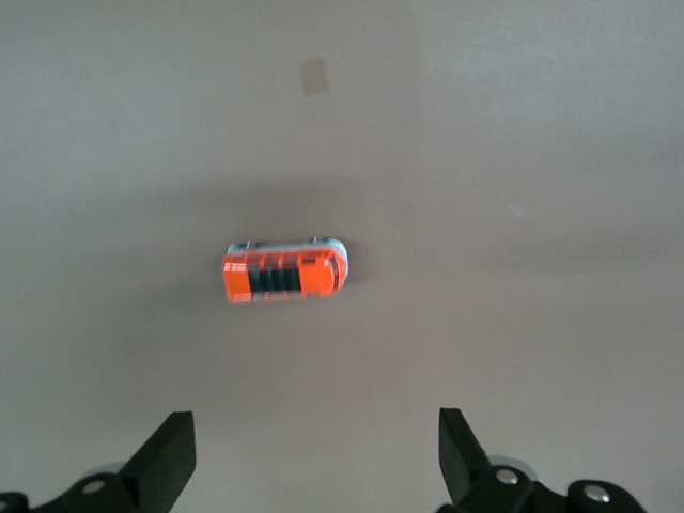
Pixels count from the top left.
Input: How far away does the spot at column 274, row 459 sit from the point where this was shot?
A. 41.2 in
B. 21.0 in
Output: B. 21.0 in
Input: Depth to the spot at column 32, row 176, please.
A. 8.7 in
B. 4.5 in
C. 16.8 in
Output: C. 16.8 in
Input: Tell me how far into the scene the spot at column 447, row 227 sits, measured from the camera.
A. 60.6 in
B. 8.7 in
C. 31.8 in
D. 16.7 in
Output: D. 16.7 in
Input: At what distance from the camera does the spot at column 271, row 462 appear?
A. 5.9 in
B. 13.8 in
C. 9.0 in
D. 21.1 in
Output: D. 21.1 in
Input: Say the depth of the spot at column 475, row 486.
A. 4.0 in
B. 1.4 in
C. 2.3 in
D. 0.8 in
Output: A. 4.0 in
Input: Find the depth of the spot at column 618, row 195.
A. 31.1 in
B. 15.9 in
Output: B. 15.9 in
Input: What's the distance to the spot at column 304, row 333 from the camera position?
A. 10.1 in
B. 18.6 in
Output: B. 18.6 in
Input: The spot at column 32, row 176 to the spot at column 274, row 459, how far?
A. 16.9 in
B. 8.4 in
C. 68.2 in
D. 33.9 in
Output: A. 16.9 in
